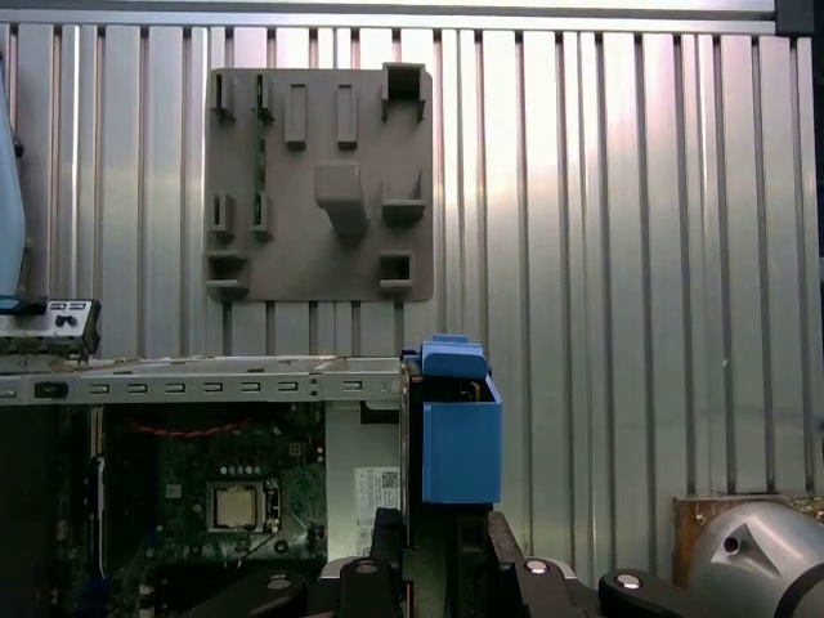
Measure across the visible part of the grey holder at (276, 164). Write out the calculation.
Physical size ≈ 21.4 cm
Edge pixels: (319, 70), (319, 300)
Size in the image = 300 - 70 = 230 px
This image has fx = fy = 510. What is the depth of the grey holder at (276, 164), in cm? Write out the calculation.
Distance from the camera = focal length * physical size / size in the image = 510 * 21.4 / 230 = 47.5 cm
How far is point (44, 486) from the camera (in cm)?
42.6
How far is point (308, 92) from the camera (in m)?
0.468
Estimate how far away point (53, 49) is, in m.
0.469
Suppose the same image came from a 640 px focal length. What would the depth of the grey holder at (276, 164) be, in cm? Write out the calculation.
Distance from the camera = focal length * physical size / size in the image = 640 * 21.4 / 230 = 59.5 cm
